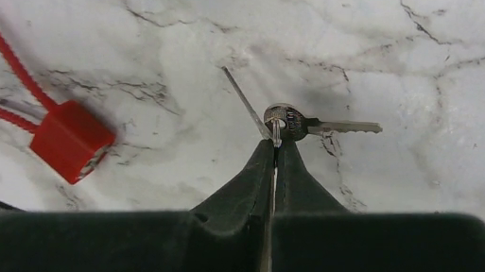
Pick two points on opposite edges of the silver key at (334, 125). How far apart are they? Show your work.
Physical size ≈ 5.6 cm
Opposite edges: (263, 120), (381, 129)
Apparent size = √((381 - 263)² + (129 - 120)²) = 118 px
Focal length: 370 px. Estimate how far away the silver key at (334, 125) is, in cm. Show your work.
Depth = focal length · physical size / apparent size = 370 · 5.6 / 118 = 17.6 cm
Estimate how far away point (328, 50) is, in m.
0.17
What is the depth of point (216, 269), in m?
0.05
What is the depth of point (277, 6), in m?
0.17
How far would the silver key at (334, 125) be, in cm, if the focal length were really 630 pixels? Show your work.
Depth = focal length · physical size / apparent size = 630 · 5.6 / 118 = 29.9 cm
